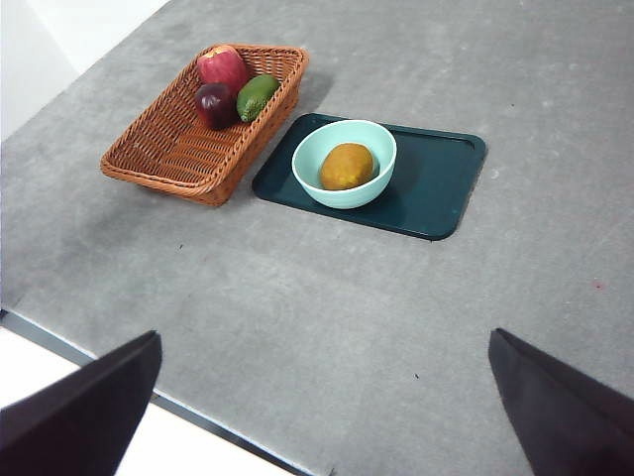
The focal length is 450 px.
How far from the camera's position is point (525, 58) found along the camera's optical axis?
0.636 m

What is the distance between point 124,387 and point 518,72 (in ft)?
2.157

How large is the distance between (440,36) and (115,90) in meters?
0.576

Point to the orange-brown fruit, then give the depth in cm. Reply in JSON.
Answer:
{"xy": [347, 165], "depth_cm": 51.1}

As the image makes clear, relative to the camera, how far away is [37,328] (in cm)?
52.1

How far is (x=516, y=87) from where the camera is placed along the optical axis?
603 millimetres

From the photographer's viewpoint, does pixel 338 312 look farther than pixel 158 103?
No

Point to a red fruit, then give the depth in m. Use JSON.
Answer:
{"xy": [225, 67], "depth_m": 0.656}

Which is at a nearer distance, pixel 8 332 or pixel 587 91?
pixel 8 332

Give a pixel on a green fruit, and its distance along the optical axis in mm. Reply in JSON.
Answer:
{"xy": [259, 96], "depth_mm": 616}

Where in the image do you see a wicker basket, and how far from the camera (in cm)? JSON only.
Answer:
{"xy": [179, 160], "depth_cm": 64.4}

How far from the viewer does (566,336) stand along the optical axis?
0.393m

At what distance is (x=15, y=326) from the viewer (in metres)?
0.531

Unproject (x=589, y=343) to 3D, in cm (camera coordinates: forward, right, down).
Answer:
(38.6, 22.8, 9.2)

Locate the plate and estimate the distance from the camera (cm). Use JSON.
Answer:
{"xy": [436, 189], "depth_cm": 52.0}

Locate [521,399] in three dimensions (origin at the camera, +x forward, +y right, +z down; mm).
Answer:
(105, 46, 38)

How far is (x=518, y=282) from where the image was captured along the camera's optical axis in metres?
0.434

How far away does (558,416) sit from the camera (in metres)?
0.092

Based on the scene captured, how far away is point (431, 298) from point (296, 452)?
18.8 centimetres

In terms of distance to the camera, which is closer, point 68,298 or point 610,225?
point 610,225

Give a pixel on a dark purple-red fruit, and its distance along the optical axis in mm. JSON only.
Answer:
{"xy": [213, 104], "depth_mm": 623}

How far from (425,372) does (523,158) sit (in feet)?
0.940

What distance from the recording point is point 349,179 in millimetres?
506
